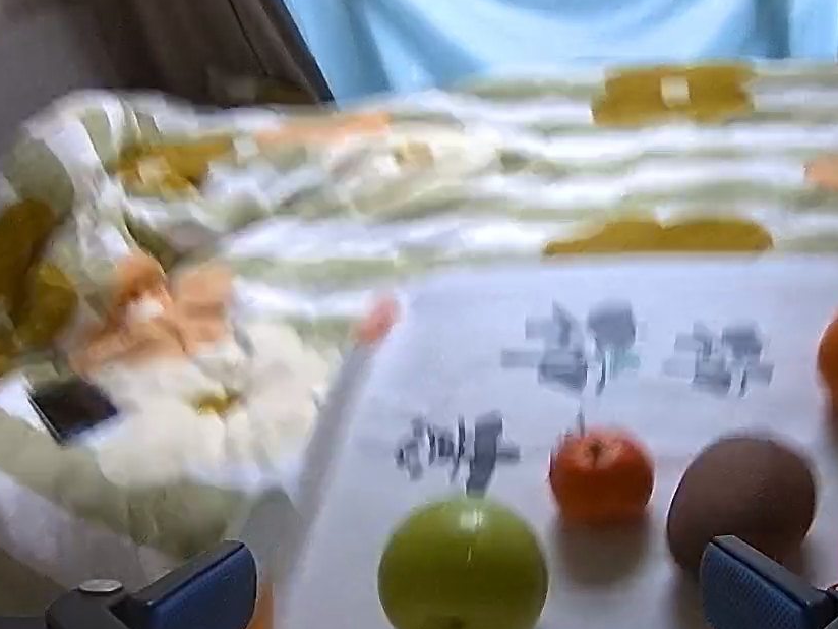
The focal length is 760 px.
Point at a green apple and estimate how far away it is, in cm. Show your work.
Location: (464, 575)
Edges: (378, 576), (547, 576)
Span in pixels = 547 - 378 = 169 px
Physical span ≈ 5.4 cm
Depth = focal length * physical span / span in pixels = 760 * 5.4 / 169 = 24.3 cm
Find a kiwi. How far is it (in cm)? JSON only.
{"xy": [741, 502], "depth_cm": 24.0}
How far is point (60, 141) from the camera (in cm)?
88.8
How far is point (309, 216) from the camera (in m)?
1.045
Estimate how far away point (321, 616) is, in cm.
27.0
